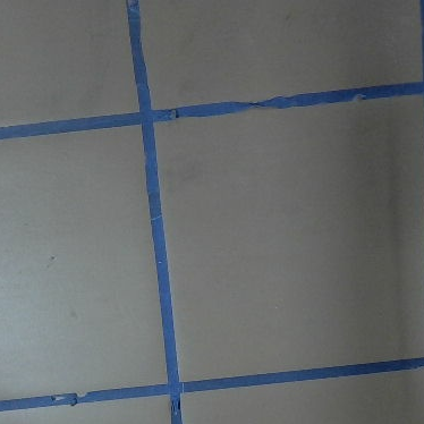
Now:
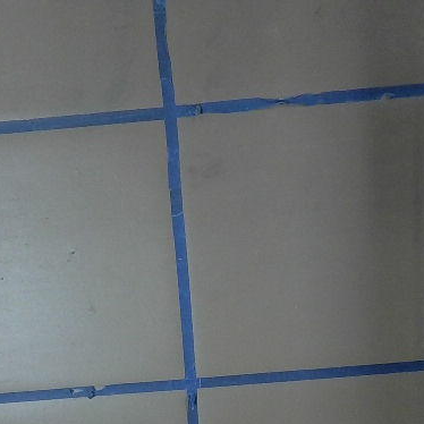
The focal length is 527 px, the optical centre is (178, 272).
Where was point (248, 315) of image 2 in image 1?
[230, 318]
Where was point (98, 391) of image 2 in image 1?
[80, 398]
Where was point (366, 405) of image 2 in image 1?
[351, 406]
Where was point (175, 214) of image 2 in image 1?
[153, 218]
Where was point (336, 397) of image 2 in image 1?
[320, 399]
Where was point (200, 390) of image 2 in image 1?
[183, 395]
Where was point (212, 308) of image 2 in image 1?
[193, 311]
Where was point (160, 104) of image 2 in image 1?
[136, 110]
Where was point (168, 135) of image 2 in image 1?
[145, 139]
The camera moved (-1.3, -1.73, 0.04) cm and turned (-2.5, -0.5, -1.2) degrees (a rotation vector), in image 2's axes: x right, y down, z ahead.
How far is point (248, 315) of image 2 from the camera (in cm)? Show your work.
Same point in image 1: (230, 318)
Lens distortion: small
Without the rotation = (230, 318) rotated by (2.5, 0.5, 1.2) degrees = (234, 296)
Disparity in y = 296 - 315 = -19 px
Pixels from centre = 296 - 272 = 24 px
Depth = (focal length * move down - pixels from centre * move ahead) / disparity = (527 * (-1.73) - 24 * 0.04) / (-19) = (-911.71 - 0.96) / (-19) = -912.67 / (-19) = 48.0 cm
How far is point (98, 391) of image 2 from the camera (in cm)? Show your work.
Same point in image 1: (80, 398)
Lens distortion: small
Without the rotation = (80, 398) rotated by (2.5, 0.5, 1.2) degrees = (83, 372)
Disparity in y = 372 - 391 = -19 px
Pixels from centre = 372 - 272 = 100 px
Depth = (focal length * move down - pixels from centre * move ahead) / disparity = (527 * (-1.73) - 100 * 0.04) / (-19) = (-911.71 - 4) / (-19) = -915.71 / (-19) = 48.2 cm
